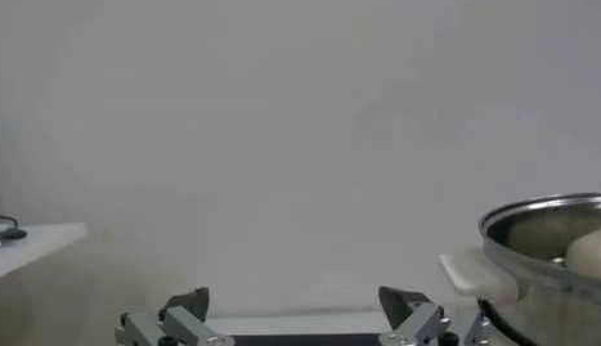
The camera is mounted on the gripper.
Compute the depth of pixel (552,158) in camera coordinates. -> Roughly 679 mm from the viewpoint.
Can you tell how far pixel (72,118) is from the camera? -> Maybe 738 mm.
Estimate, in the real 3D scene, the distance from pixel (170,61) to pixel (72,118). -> 212 mm or so.
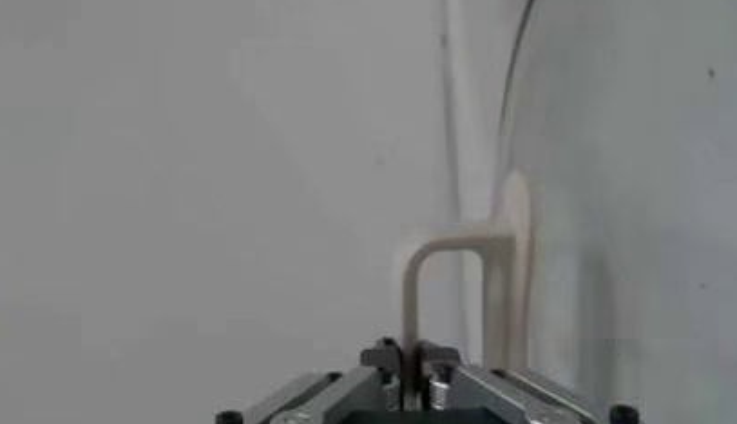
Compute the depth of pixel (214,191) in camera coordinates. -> Roughly 569 mm from the viewpoint.
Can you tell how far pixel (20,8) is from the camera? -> Maybe 550 mm.
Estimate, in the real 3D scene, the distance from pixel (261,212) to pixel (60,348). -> 246 mm or so.
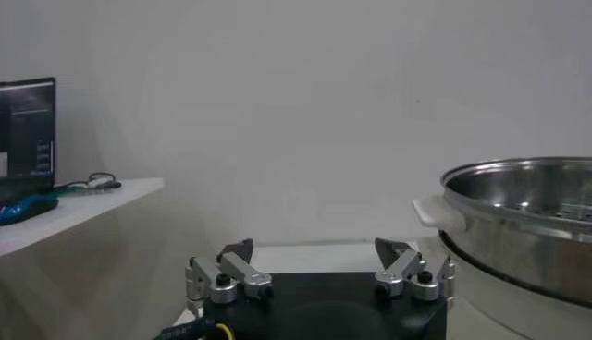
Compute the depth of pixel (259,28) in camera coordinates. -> Roughly 687 mm from the viewpoint.
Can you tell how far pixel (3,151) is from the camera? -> Maybe 734 mm.
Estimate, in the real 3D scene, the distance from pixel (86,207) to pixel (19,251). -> 675 mm or so.
